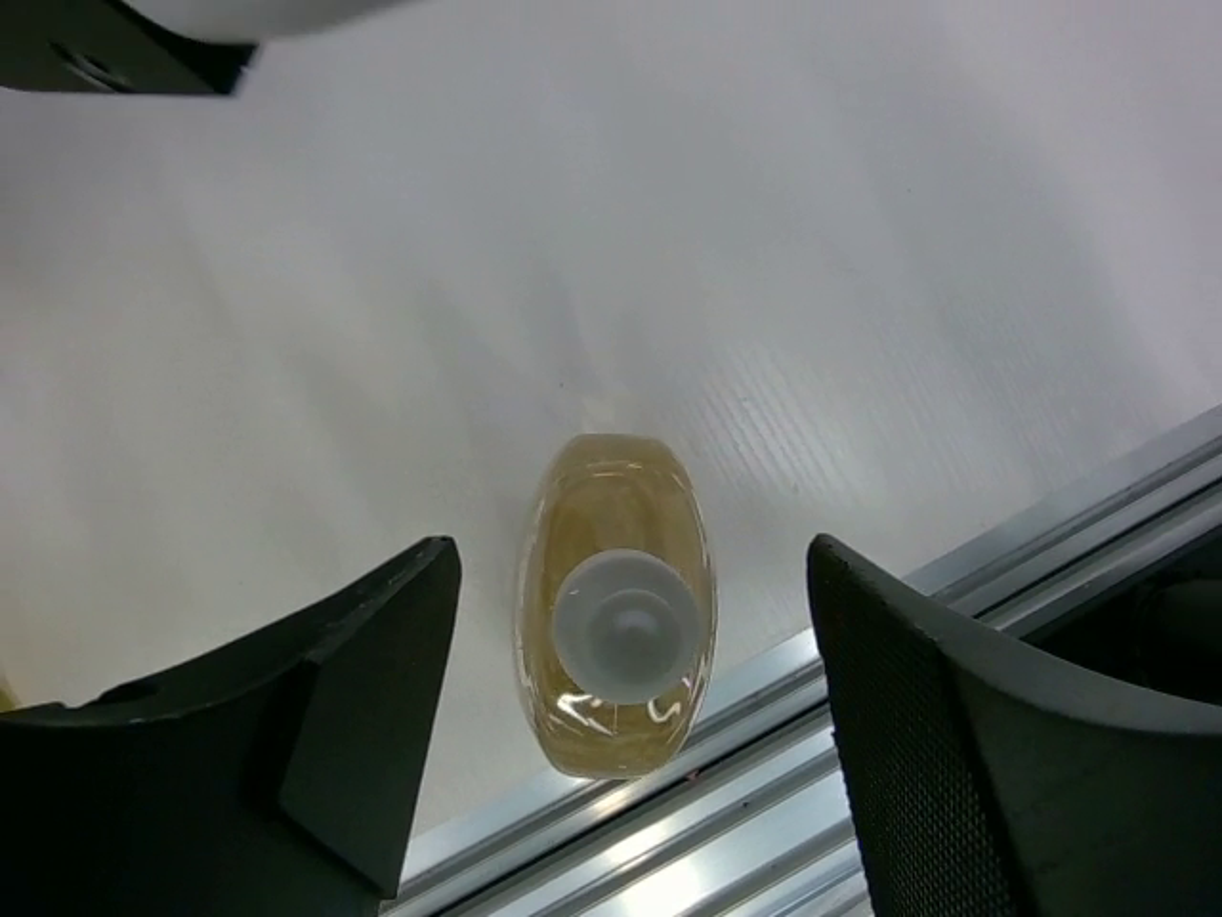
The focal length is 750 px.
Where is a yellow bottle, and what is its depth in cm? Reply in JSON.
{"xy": [617, 602], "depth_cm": 14.4}
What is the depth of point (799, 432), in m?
0.34
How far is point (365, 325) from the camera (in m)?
0.33
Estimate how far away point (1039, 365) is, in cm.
34.8
